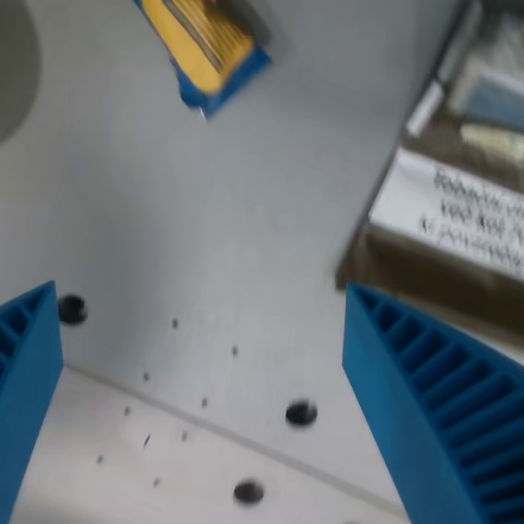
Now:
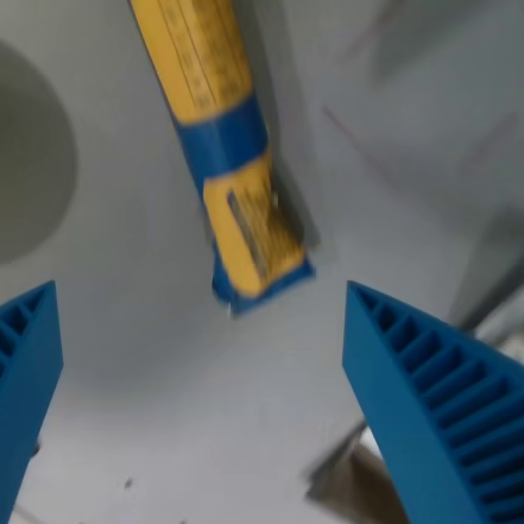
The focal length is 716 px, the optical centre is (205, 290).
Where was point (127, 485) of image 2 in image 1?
[175, 325]
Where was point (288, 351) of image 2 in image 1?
[276, 152]
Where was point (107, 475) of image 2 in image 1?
[155, 321]
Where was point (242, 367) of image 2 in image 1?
[241, 181]
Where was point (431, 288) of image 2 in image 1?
[388, 47]
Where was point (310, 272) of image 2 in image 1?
[267, 60]
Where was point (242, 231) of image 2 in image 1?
[186, 28]
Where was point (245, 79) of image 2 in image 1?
out of view
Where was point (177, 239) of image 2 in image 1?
[143, 73]
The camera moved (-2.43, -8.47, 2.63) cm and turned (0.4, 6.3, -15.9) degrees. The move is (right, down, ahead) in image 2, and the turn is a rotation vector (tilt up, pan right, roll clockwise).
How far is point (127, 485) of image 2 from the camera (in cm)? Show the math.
Match in image 1: (175, 325)
Lens distortion: small
Corrected for the turn = (175, 325) rotated by (-0.4, -6.3, 15.9) degrees = (87, 310)
Shift in y = 310 - 485 = -175 px
Pixels from centre = 310 - 290 = 20 px
Depth = (focal length * move down - pixels from centre * move ahead) / shift = (716 * (-8.47) - 20 * 2.63) / (-175) = (-6064.52 - 52.6) / (-175) = -6117.12 / (-175) = 35.0 cm
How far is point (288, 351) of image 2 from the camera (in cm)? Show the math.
Match in image 1: (276, 152)
Lens distortion: small
Corrected for the turn = (276, 152) rotated by (-0.4, -6.3, 15.9) degrees = (232, 172)
Shift in y = 172 - 351 = -179 px
Pixels from centre = 172 - 290 = -118 px
Depth = (focal length * move down - pixels from centre * move ahead) / shift = (716 * (-8.47) - (-118) * 2.63) / (-179) = (-6064.52 - (-310.34)) / (-179) = -5754.18 / (-179) = 32.1 cm
